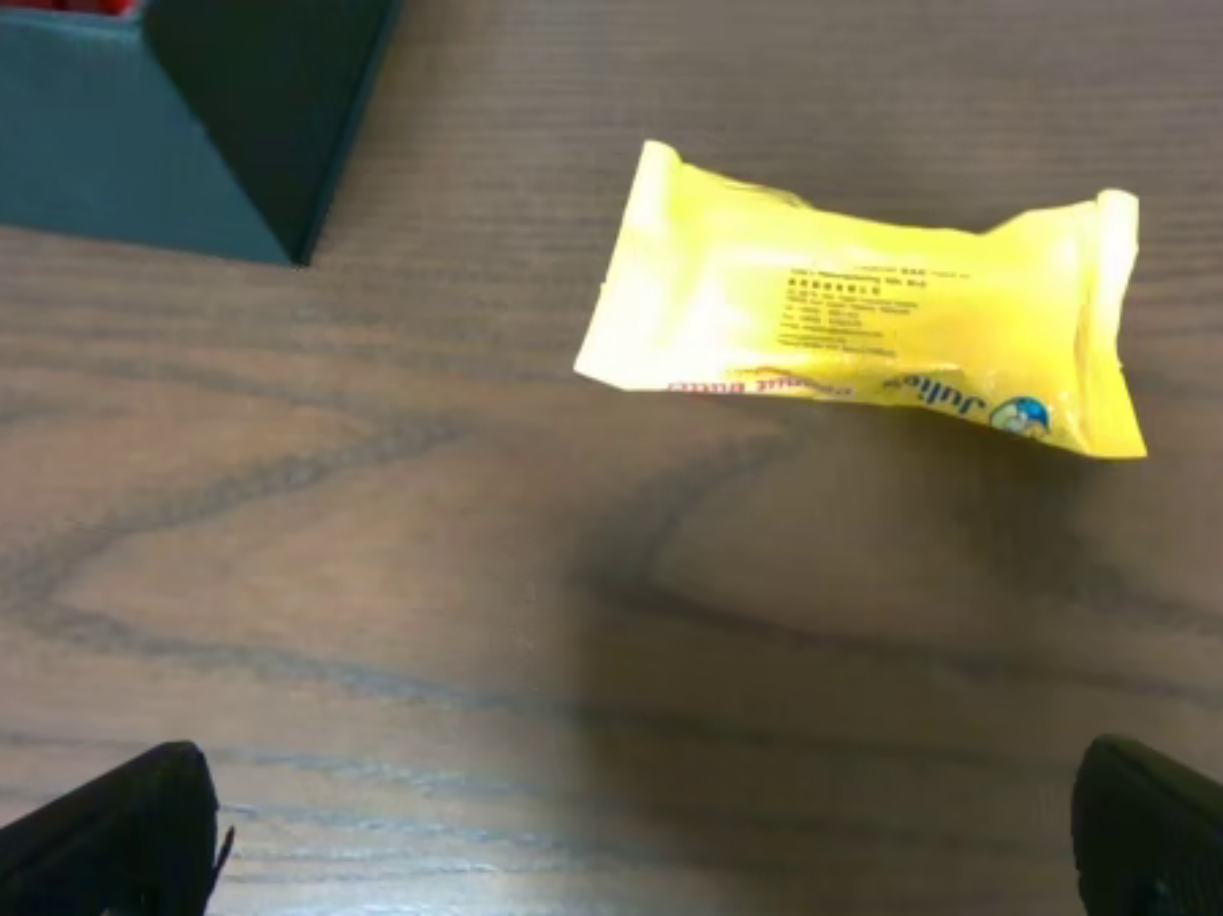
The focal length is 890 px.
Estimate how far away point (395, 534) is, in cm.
20.9
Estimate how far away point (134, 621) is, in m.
0.203
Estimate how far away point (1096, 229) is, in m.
0.204
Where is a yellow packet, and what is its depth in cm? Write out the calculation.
Pixel: (775, 297)
Opposite edges: (611, 271), (1119, 324)
Size in pixels = √((1119 - 611)² + (324 - 271)²) = 511 px
Physical size ≈ 11.9 cm
Distance from the camera = focal length × physical size / size in pixels = 890 × 11.9 / 511 = 20.7 cm
